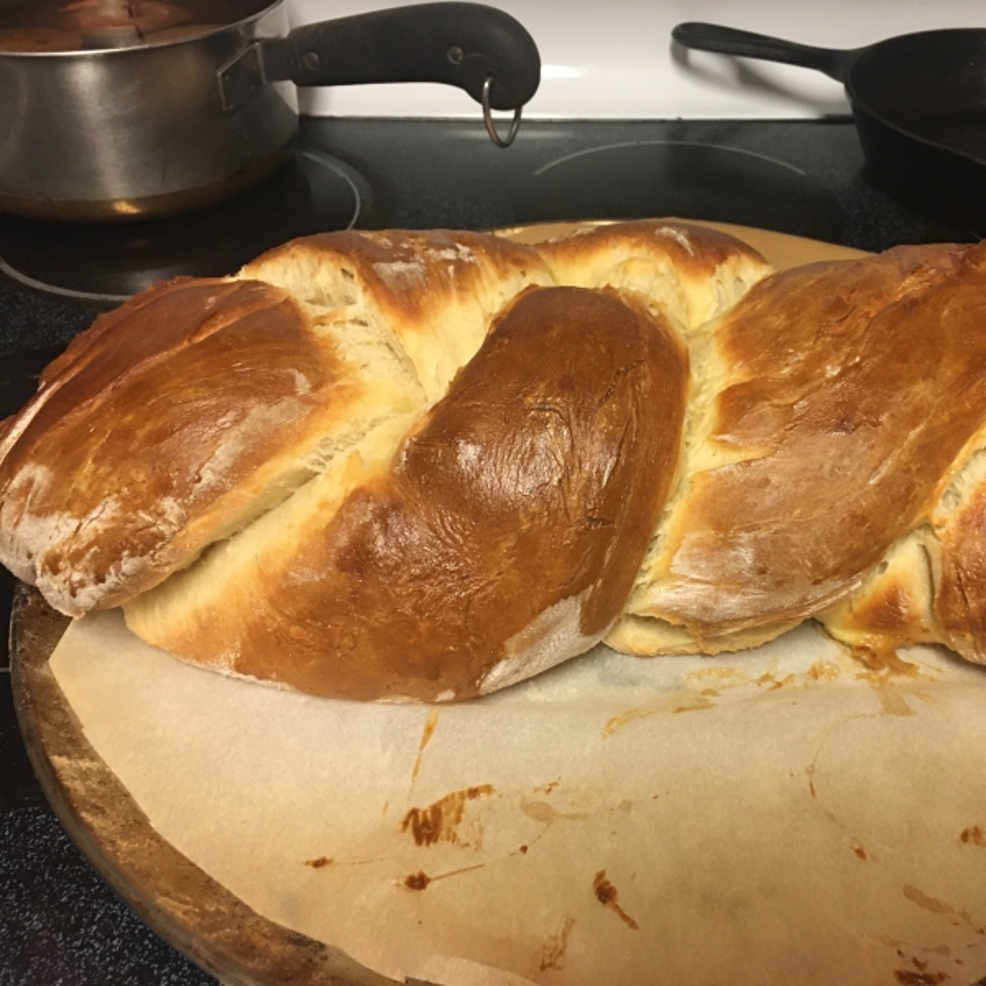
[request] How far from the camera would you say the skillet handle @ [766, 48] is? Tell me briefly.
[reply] Around 0.864m.
